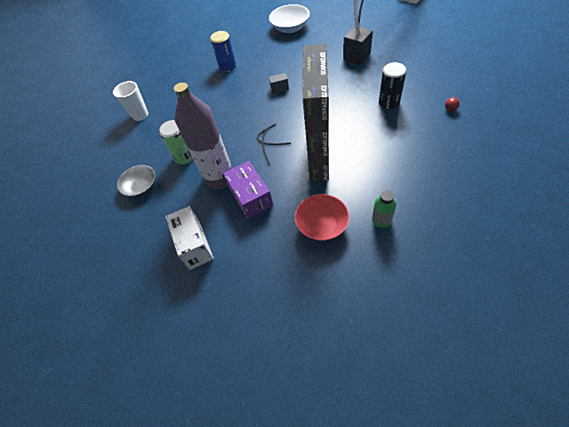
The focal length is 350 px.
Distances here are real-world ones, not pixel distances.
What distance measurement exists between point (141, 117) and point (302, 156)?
0.584m

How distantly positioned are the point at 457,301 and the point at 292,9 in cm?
125.0

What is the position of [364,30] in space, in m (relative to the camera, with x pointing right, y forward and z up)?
(0.272, 1.184, 0.618)

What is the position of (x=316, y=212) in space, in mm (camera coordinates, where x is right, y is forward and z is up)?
(82, 906, 3)

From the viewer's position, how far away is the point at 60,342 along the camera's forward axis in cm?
80.2

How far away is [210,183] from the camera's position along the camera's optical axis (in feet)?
3.205

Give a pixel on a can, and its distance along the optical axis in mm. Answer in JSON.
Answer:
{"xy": [175, 142], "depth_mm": 982}

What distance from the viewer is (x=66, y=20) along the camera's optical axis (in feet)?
5.414

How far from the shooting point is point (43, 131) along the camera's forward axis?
1224 mm

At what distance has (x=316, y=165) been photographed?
91.5 centimetres

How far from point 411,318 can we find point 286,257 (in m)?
0.308

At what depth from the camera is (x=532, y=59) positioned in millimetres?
1139

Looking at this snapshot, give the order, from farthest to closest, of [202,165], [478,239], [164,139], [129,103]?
1. [129,103]
2. [164,139]
3. [202,165]
4. [478,239]

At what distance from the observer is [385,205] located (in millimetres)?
801

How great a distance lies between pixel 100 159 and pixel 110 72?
47.3 centimetres

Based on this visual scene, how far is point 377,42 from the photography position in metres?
1.284

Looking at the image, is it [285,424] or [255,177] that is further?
[255,177]

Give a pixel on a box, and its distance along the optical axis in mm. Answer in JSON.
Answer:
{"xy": [316, 110], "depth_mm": 764}

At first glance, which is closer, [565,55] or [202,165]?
[202,165]
